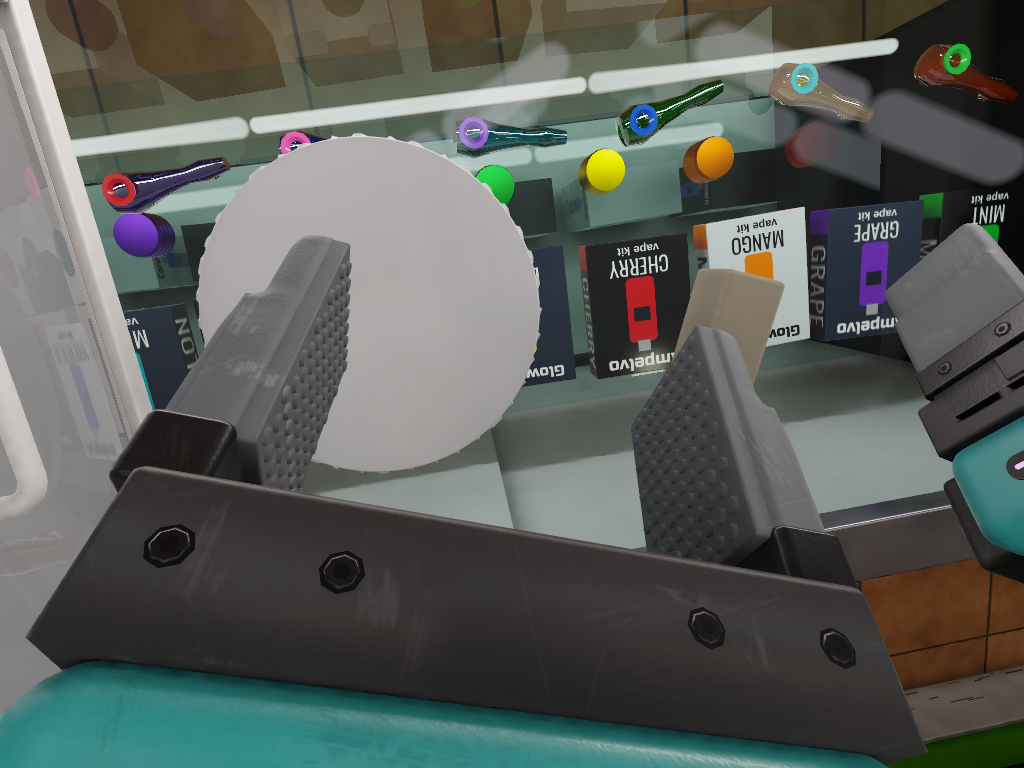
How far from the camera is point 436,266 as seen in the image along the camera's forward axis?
0.942 ft

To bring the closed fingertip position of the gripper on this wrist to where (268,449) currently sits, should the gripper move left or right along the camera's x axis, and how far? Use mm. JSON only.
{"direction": "left", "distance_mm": 36}

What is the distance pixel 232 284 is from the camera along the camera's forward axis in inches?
10.97

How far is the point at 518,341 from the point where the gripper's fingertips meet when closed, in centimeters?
17.0

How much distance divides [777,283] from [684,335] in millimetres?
55

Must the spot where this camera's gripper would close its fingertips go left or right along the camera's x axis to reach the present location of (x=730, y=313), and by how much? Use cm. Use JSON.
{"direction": "right", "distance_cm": 11.5}

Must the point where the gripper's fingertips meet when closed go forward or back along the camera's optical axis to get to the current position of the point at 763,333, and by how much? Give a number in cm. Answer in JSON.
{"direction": "forward", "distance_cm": 16.0}

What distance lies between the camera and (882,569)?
1.234 ft

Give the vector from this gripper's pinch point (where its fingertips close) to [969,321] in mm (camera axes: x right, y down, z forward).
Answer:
(156, -12, 56)

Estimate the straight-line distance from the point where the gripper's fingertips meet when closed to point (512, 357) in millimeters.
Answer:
171

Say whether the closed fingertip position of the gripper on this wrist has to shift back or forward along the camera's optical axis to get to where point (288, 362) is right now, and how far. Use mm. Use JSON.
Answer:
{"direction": "back", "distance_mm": 44}

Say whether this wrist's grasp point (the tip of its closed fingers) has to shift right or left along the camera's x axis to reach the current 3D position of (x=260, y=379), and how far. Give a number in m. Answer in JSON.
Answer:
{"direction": "left", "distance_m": 0.038}

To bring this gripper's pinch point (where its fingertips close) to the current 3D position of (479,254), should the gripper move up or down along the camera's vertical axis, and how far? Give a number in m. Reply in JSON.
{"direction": "up", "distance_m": 0.059}

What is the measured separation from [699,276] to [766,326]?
47 millimetres

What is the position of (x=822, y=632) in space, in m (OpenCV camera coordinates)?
(0.039, 0.031, 0.069)

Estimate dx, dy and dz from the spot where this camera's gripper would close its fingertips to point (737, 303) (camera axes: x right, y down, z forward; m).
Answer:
(0.118, -0.033, 0.155)

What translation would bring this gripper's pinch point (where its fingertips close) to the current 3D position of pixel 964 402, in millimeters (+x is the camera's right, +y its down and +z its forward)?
(149, 15, 49)

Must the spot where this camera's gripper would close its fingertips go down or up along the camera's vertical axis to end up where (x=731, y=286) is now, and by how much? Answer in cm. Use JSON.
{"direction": "up", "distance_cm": 4.2}

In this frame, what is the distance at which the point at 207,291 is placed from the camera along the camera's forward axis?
278 mm

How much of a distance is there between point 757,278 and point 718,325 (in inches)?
1.22
